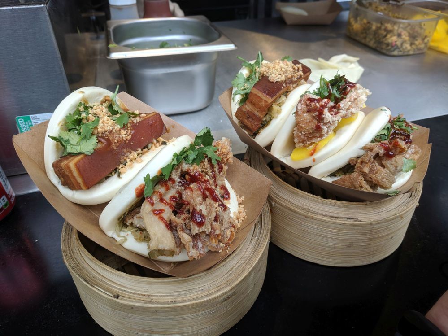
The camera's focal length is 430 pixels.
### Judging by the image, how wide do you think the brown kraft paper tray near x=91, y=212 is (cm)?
12.1 cm

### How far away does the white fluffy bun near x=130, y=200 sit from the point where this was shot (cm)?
30.8 cm

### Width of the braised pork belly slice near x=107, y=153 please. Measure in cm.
2.8 cm

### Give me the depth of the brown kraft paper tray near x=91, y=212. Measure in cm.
33.9 cm

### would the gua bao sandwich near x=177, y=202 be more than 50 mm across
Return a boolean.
True

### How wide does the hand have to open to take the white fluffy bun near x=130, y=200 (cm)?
9.2 cm

